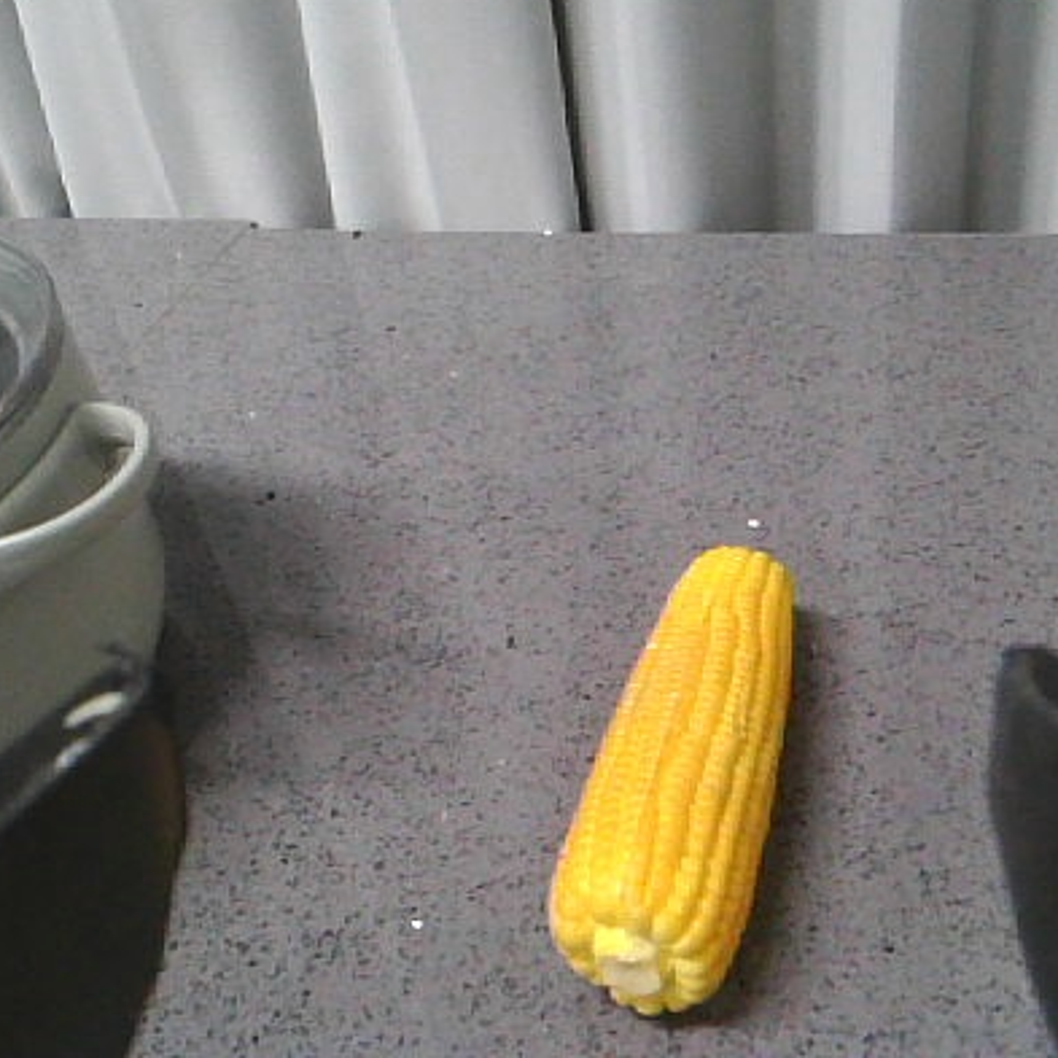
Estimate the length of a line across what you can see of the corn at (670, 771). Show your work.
Actual span ≈ 5.0 cm
Opposite edges: (601, 747), (771, 807)
Span in pixels = √((771 - 601)² + (807 - 747)²) = 180 px
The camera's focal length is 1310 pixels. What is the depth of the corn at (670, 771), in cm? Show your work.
Depth = focal length · actual span / span in pixels = 1310 · 5.0 / 180 = 36.4 cm
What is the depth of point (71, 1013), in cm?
8.5
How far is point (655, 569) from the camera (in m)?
0.50
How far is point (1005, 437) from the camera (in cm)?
54.2
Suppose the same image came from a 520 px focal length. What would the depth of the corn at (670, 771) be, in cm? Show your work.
Depth = focal length · actual span / span in pixels = 520 · 5.0 / 180 = 14.4 cm
